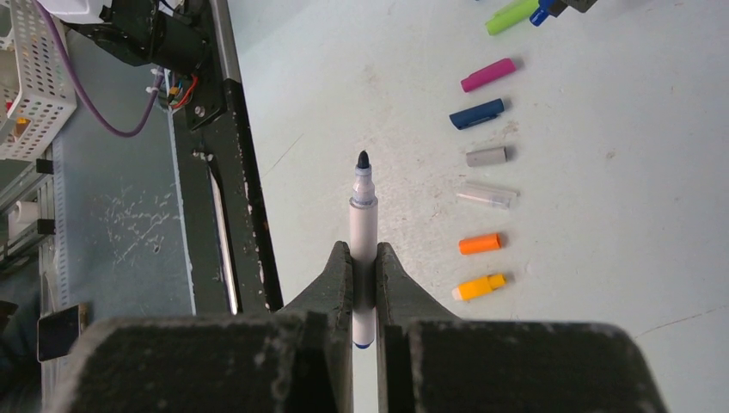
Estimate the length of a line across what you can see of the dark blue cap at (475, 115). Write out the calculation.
Physical size: about 3.9 cm
Endpoints: (453, 123), (503, 106)
Size in pixels = sqrt((503 - 453)^2 + (123 - 106)^2) = 53 px
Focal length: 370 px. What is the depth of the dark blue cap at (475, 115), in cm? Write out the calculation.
Depth = focal length * physical size / size in pixels = 370 * 3.9 / 53 = 27.2 cm
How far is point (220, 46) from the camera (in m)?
0.47
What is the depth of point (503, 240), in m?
0.28
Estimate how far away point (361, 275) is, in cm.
12.2
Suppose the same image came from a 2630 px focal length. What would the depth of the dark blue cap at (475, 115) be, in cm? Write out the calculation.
Depth = focal length * physical size / size in pixels = 2630 * 3.9 / 53 = 193.5 cm
